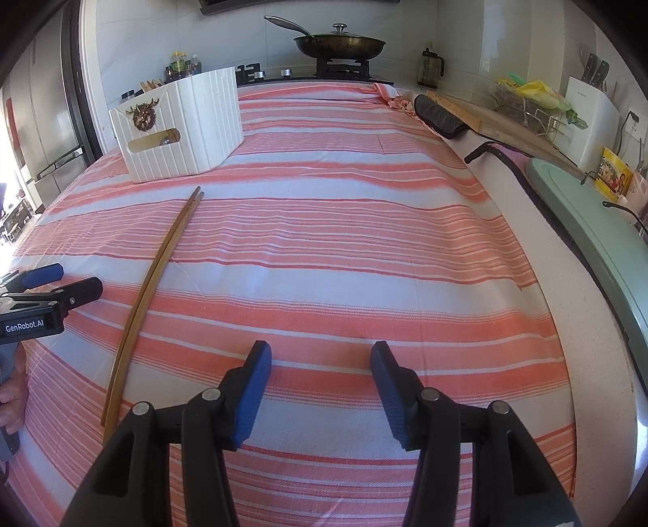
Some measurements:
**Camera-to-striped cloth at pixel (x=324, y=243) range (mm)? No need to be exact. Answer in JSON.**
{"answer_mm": 171}

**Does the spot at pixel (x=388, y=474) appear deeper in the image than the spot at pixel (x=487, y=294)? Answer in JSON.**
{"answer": false}

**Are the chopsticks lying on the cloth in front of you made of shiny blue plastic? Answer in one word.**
No

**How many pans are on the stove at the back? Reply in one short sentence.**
There is one pan on the stove.

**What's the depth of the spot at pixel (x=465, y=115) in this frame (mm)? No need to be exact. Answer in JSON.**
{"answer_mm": 230}

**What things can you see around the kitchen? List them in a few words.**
Striped cloth, chopsticks, white container, pan, stove, knives, grippers

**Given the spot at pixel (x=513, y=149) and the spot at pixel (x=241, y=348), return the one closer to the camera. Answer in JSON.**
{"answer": "spot at pixel (x=241, y=348)"}

